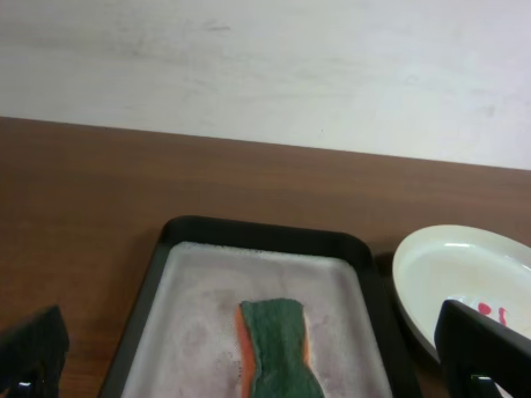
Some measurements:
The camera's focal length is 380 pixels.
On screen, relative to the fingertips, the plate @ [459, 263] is higher.
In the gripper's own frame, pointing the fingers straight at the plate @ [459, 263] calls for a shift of 0.21 m to the right and 0.16 m down.
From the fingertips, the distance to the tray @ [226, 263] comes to 0.25 m.
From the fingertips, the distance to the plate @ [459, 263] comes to 0.35 m.
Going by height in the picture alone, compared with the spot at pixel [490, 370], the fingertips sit higher.
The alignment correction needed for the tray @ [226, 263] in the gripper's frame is 0.03 m to the left and 0.14 m down.
